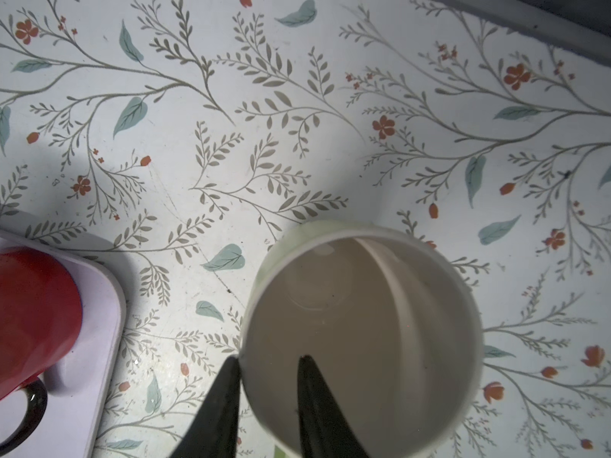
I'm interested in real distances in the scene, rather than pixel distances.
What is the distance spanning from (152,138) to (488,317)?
0.272 meters

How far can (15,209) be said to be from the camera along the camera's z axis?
16.3 cm

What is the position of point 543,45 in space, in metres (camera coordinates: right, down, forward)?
(0.156, -0.115, 0.193)

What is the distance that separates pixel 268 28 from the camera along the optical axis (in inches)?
6.74

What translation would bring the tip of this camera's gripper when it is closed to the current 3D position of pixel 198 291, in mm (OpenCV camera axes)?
(-67, -5, 90)

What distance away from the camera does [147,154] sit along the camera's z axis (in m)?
0.170

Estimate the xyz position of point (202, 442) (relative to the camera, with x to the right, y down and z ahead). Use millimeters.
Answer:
(-24, 46, 57)

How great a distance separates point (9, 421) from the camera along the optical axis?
0.175 metres

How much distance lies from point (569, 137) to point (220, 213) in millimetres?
246

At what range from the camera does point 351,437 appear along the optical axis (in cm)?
6.3

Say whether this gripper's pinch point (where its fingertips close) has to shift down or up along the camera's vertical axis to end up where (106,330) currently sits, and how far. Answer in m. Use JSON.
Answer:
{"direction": "down", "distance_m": 0.023}

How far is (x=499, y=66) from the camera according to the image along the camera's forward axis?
7.52 inches

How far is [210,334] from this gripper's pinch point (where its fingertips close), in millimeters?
114

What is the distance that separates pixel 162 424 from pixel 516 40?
0.363 m

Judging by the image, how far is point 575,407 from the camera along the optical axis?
0.732ft

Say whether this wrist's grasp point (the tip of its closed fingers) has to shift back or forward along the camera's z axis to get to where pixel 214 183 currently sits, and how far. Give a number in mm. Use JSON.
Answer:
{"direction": "forward", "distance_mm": 83}

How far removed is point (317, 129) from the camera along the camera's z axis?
0.596 feet

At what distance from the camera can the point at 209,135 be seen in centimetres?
17.4

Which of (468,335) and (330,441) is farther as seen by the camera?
(468,335)

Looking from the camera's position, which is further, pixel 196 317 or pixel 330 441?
pixel 196 317

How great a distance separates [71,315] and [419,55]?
11.66 inches

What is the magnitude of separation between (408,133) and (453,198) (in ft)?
0.177

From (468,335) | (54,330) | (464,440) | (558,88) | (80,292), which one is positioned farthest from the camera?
(464,440)

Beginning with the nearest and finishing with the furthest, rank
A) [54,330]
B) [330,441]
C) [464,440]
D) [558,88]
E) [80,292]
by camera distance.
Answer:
1. [330,441]
2. [54,330]
3. [80,292]
4. [558,88]
5. [464,440]

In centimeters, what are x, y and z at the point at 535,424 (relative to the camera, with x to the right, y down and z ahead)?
(16.9, 13.7, 22.2)

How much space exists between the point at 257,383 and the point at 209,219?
117mm
